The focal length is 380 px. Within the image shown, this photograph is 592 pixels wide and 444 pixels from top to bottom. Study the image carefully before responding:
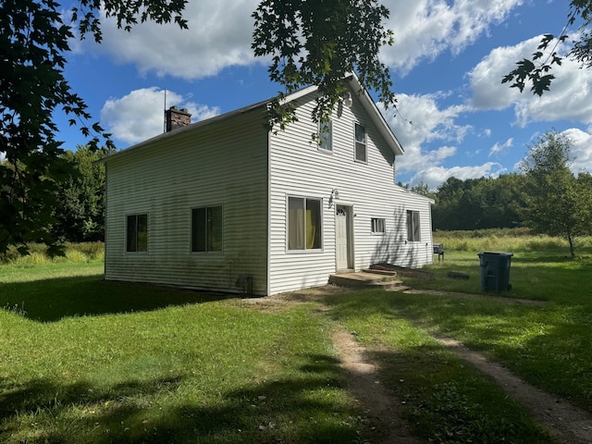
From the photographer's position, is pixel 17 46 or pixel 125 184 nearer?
pixel 17 46

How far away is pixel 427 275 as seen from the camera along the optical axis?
568 inches

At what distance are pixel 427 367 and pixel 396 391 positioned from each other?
91 cm

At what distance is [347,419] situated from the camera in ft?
11.6

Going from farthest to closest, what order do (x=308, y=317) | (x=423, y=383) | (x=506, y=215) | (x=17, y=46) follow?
1. (x=506, y=215)
2. (x=308, y=317)
3. (x=423, y=383)
4. (x=17, y=46)

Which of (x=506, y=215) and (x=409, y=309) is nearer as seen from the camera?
(x=409, y=309)

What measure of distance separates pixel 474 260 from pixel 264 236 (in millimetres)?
15885

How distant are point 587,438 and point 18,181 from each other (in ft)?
17.0

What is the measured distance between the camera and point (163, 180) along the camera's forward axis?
46.0 feet

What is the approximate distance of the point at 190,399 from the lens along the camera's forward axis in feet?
13.0

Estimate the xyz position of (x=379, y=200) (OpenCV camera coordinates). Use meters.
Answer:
(3.44, -0.89, 15.77)

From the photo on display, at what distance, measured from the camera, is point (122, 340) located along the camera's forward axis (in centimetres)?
637

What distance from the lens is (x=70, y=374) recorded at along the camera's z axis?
4.85 metres

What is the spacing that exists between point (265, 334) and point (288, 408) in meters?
2.90

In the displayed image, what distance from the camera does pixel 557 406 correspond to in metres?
3.84

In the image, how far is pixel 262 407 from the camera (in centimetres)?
380

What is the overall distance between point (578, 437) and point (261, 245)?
8.41 m

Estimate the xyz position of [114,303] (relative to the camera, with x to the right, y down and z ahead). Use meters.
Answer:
(-4.96, 2.23, 10.48)

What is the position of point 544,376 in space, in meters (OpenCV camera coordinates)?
(2.95, 1.84, 4.56)

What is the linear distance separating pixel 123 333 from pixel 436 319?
5949 mm

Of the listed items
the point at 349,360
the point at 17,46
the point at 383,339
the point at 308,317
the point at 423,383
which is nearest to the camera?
the point at 17,46

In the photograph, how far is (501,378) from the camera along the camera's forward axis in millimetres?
4566

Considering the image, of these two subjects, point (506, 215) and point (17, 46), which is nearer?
point (17, 46)
